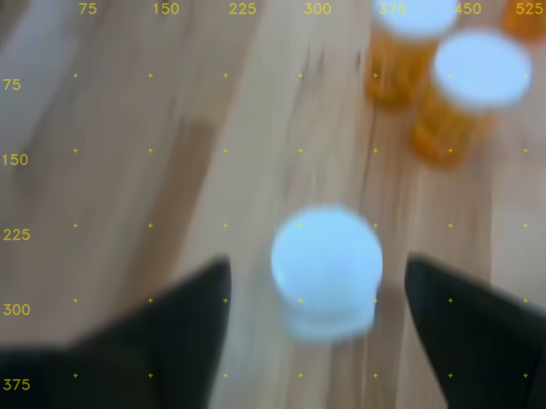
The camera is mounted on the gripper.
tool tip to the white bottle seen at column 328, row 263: 1.8 centimeters
